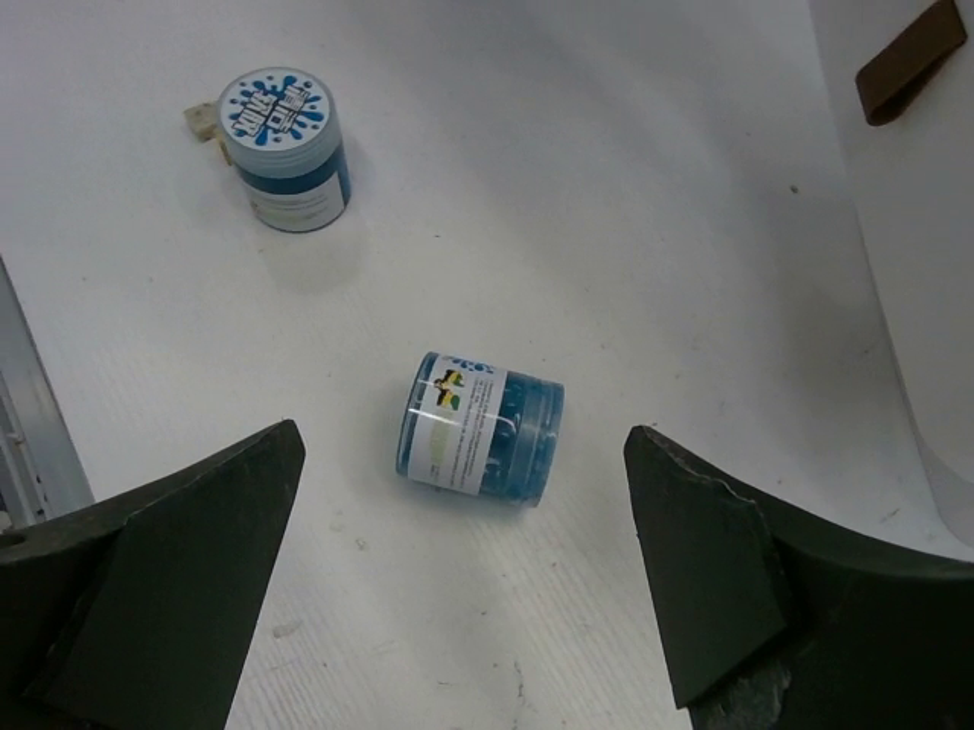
How much is the width of the upright jar? Tell me briefly. -> Just about 0.060 m.
